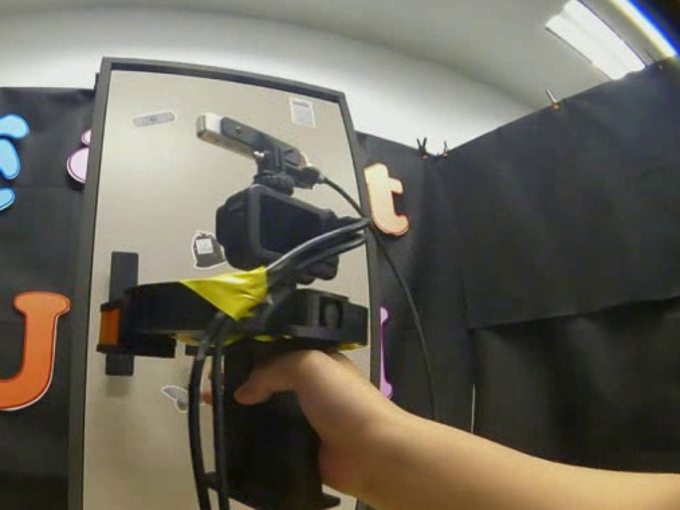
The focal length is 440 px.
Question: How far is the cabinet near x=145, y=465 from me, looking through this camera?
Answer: roughly 37.7 cm

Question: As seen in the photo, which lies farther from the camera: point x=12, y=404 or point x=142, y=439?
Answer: point x=12, y=404

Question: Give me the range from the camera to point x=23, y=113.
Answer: roughly 89.9 cm

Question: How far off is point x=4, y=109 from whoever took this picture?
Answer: roughly 86.8 cm

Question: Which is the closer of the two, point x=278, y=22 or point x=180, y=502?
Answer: point x=180, y=502

